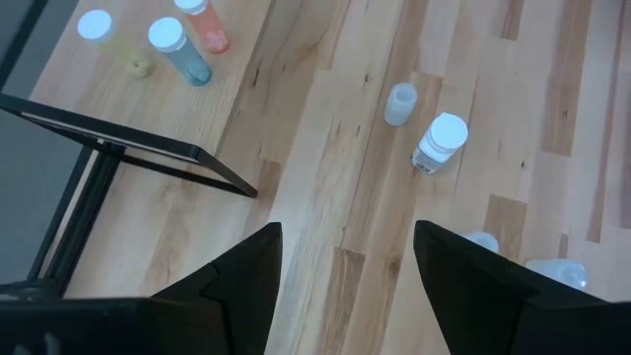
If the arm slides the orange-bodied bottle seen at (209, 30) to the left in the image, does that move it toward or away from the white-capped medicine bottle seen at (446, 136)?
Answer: away from
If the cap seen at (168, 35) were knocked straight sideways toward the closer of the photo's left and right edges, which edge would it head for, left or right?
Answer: left
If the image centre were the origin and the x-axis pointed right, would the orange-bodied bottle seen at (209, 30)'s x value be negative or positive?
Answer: negative
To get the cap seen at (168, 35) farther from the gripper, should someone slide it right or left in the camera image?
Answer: left
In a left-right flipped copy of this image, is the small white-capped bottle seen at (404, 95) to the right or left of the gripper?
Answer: left
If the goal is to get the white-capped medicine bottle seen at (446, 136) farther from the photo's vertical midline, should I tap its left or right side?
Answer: left
